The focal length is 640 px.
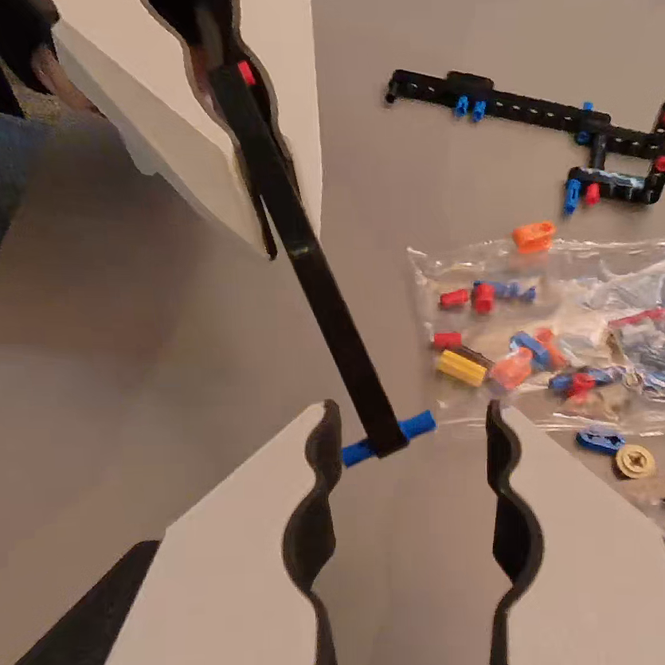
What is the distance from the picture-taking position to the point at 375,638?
0.169 m

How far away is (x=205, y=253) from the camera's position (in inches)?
10.50

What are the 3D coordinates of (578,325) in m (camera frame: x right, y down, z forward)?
(0.092, -0.002, 0.234)

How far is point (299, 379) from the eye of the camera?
228 mm

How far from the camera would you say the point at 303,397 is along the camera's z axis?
223mm

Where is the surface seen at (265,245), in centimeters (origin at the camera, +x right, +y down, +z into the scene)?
(-1.5, -2.0, 17.5)

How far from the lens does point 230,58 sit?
0.617 feet

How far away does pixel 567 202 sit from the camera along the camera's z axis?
27.2cm

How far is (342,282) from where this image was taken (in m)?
0.255

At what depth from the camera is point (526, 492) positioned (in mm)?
96

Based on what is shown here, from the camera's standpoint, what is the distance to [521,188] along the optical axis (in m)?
0.287
